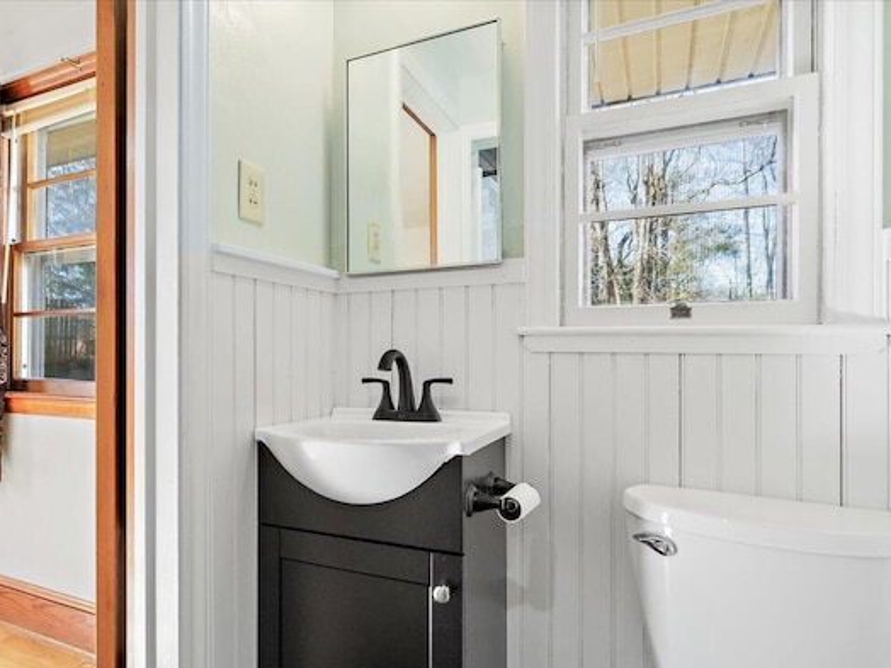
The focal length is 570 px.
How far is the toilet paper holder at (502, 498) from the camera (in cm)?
105.4
